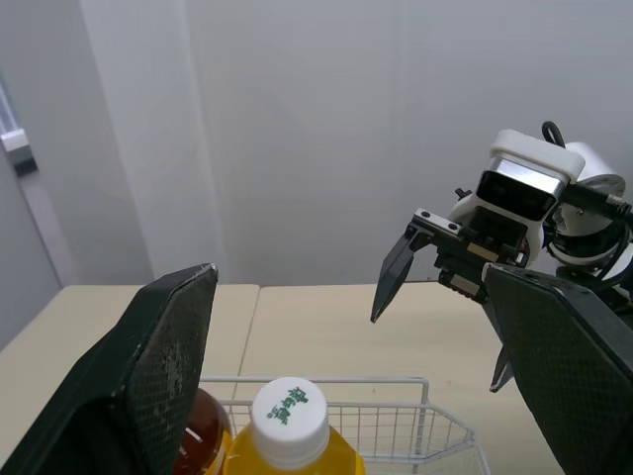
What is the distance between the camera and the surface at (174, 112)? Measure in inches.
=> 34.8
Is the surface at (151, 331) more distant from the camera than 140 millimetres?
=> No.
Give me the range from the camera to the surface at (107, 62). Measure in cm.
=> 68.7
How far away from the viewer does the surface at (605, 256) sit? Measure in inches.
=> 11.8
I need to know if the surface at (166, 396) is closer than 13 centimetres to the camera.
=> Yes.
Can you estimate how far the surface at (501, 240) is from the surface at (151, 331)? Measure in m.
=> 0.200
